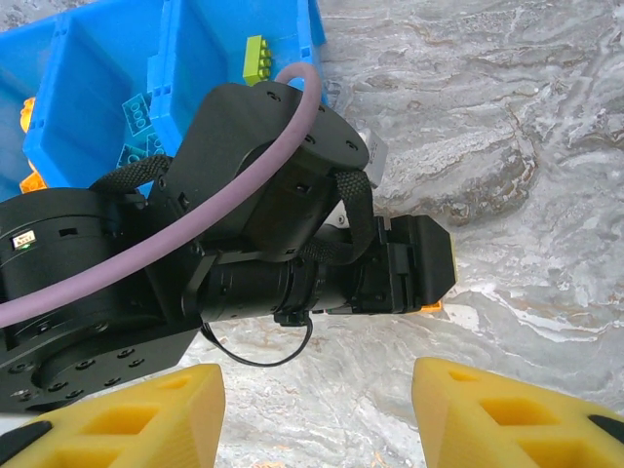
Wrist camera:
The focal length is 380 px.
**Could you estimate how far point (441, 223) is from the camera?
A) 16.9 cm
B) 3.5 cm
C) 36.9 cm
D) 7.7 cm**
C

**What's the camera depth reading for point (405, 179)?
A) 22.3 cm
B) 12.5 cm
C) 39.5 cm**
C

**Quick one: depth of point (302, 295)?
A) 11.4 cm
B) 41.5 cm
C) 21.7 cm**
C

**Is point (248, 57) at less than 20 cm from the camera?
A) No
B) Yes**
A

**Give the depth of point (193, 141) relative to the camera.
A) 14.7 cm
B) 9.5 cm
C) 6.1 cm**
A

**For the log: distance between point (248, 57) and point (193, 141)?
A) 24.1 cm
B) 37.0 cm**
B

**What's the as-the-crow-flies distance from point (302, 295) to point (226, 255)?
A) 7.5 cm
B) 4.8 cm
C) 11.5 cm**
A

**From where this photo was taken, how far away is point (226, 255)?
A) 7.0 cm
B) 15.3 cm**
B

